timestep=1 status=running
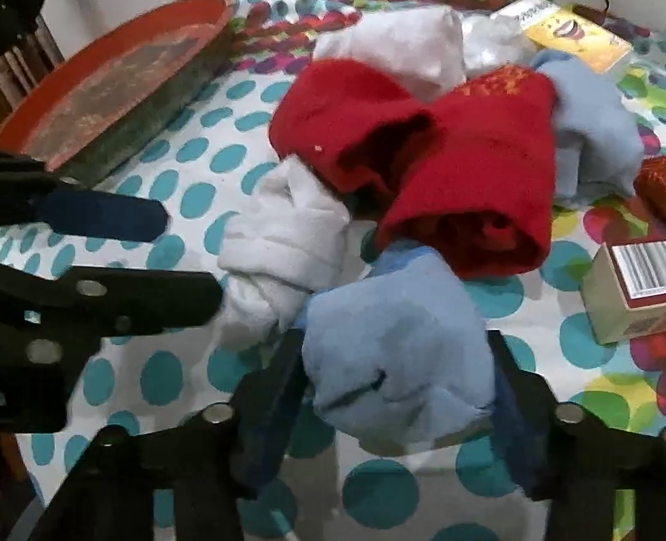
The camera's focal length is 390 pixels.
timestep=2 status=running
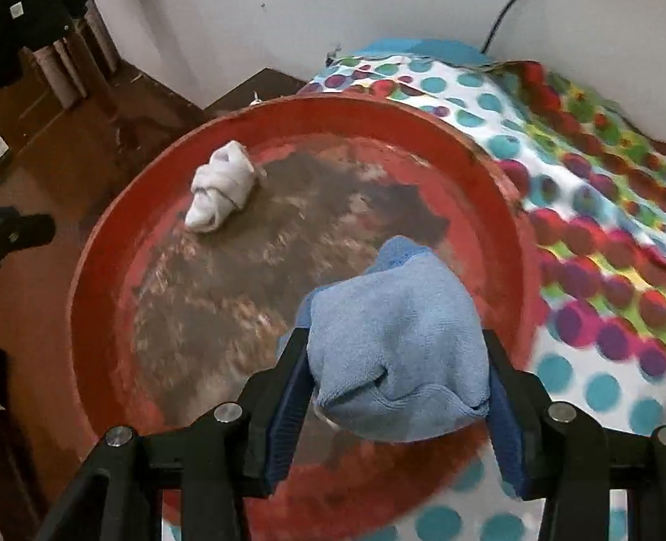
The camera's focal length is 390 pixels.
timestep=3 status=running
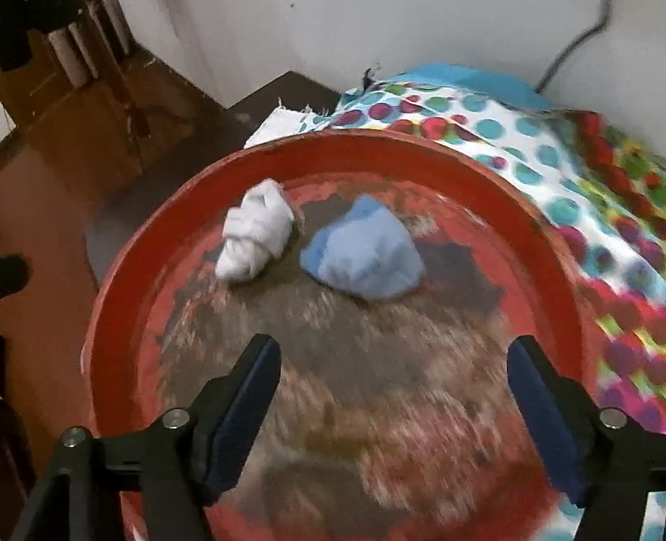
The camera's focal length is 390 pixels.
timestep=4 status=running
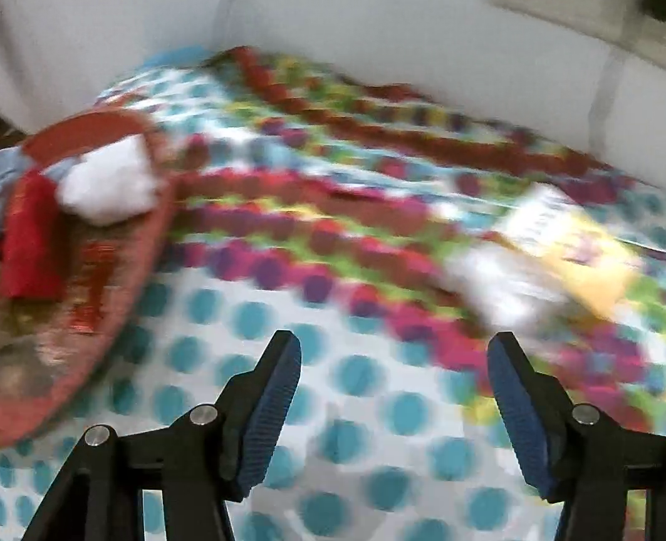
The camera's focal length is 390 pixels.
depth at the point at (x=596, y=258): 18.6 cm
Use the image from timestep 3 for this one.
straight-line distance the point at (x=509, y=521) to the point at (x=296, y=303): 19.0 cm
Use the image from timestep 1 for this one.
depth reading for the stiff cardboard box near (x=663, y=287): 9.1 cm
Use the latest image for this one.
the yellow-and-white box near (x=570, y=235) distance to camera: 19.4 cm
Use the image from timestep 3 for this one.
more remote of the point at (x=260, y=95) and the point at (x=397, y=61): The point at (x=260, y=95)
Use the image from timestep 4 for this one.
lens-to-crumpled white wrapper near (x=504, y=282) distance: 18.3 cm
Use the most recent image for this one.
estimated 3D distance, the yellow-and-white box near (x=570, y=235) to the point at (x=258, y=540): 24.0 cm
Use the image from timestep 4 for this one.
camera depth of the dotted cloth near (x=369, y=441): 18.1 cm
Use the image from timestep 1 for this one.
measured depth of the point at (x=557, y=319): 12.5 cm
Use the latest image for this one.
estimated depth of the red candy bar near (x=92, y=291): 24.1 cm
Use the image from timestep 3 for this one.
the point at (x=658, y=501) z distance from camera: 14.4 cm
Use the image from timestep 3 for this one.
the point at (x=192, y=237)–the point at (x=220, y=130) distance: 38.2 cm
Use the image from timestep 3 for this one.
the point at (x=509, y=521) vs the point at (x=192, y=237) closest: The point at (x=509, y=521)
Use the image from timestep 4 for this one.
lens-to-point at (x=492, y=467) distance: 16.6 cm
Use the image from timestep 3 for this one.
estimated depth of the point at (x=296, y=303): 26.2 cm
